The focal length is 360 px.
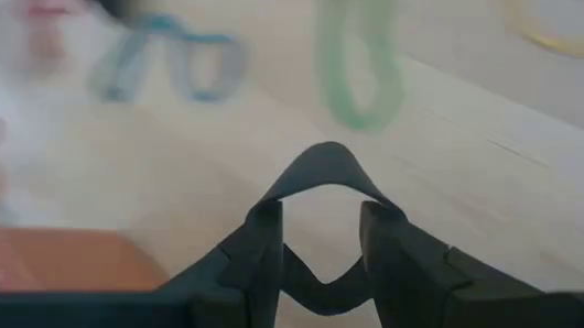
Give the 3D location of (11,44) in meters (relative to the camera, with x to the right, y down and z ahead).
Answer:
(-0.255, -0.109, 0.324)

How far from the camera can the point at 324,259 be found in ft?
0.580

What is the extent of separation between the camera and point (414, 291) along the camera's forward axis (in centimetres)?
7.6

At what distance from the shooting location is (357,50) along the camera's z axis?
176 mm

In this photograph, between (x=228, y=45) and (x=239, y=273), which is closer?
(x=239, y=273)

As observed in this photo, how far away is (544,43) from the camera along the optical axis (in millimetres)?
141

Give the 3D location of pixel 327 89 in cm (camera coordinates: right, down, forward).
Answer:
(1.8, -3.8, 18.2)

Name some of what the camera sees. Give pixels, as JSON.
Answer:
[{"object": "black band", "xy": [321, 175]}]

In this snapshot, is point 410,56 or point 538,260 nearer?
point 538,260

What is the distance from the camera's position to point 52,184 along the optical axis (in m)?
0.281

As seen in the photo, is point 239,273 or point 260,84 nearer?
point 239,273

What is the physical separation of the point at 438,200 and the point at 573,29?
0.084m

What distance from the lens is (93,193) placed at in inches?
10.17

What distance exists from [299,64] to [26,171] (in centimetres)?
25.8

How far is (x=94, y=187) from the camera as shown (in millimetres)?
258

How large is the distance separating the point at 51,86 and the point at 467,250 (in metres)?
0.320

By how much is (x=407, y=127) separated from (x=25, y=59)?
330mm

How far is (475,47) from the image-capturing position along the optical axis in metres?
0.153
